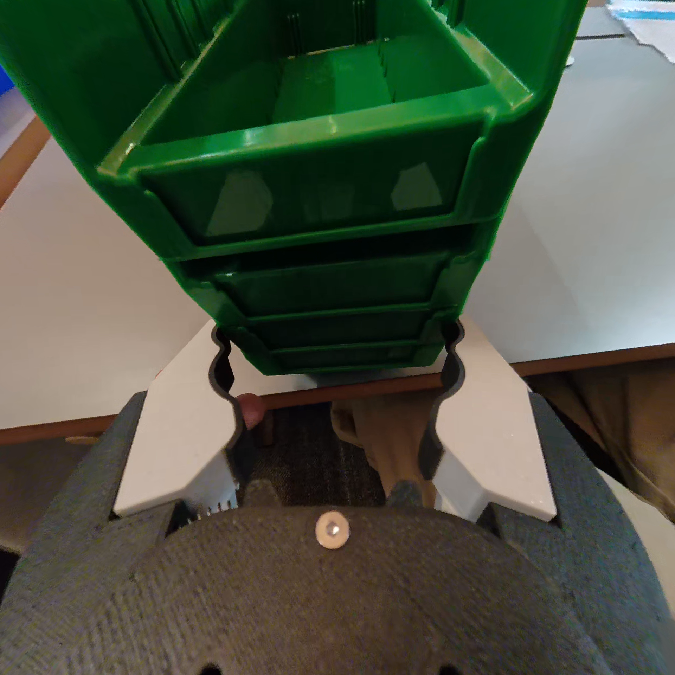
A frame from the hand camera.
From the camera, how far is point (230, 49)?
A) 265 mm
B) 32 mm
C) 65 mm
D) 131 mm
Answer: D
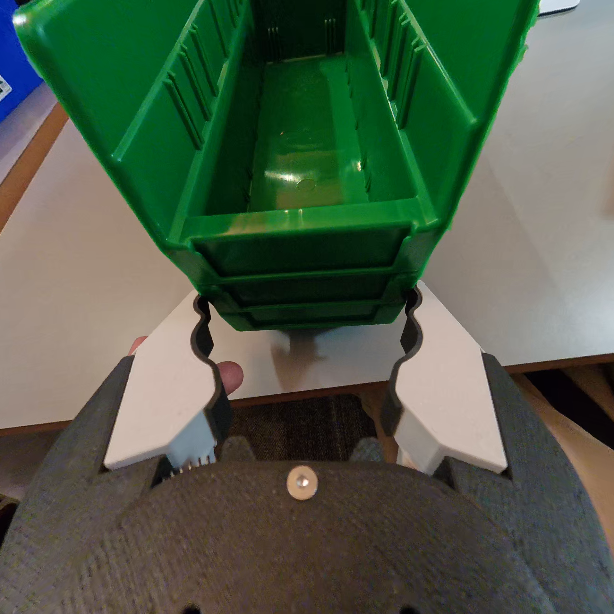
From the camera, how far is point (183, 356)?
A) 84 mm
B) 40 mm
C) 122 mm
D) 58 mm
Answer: A
